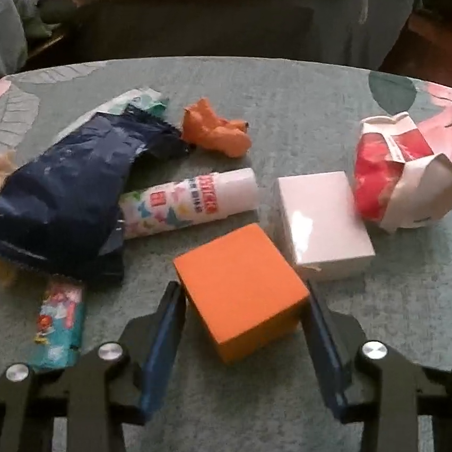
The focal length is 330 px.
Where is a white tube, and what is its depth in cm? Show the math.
Position in the image: (190, 201)
Edges: (183, 180), (194, 225)
Size in the image = √((194 - 183)² + (225 - 180)²) = 46 px
Physical size ≈ 2.2 cm
Distance = focal length × physical size / size in the image = 330 × 2.2 / 46 = 15.8 cm
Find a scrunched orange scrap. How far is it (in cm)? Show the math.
Position in the image: (217, 127)
Edges: (183, 116), (251, 140)
Size in the image = √((251 - 183)² + (140 - 116)²) = 72 px
Physical size ≈ 4.2 cm
Distance = focal length × physical size / size in the image = 330 × 4.2 / 72 = 19.2 cm
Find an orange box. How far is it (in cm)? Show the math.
Position in the image: (241, 288)
Edges: (197, 314), (291, 265)
Size in the image = √((291 - 197)² + (314 - 265)²) = 106 px
Physical size ≈ 3.5 cm
Distance = focal length × physical size / size in the image = 330 × 3.5 / 106 = 10.9 cm
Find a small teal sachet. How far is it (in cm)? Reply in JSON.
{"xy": [60, 326], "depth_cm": 12.0}
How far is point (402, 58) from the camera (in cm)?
141.4
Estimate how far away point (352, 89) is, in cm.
24.7
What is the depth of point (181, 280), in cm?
10.9
